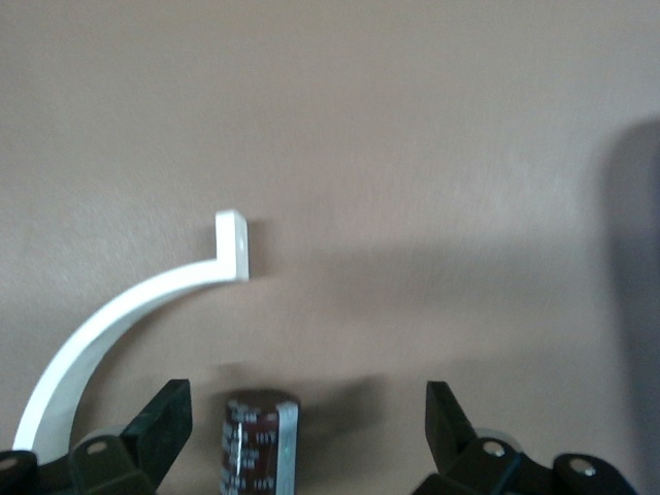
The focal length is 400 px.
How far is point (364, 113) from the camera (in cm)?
17.8
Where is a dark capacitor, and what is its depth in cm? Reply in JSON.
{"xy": [260, 444], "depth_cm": 14.1}
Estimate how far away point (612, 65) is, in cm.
18.6
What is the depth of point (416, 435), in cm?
17.5
